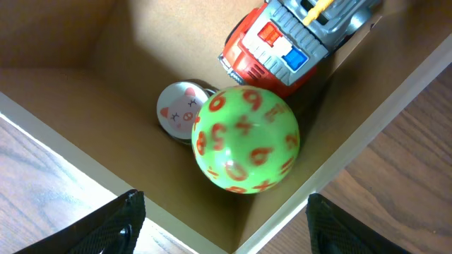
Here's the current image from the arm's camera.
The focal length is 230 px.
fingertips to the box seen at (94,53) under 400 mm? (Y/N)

Y

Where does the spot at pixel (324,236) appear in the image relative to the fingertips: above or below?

Below

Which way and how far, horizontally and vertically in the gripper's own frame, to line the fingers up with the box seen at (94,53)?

Left 116 mm, up 46 mm

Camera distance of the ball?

117 mm

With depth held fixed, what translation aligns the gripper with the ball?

Right 11 mm, up 19 mm

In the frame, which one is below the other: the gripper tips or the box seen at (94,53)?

The gripper tips

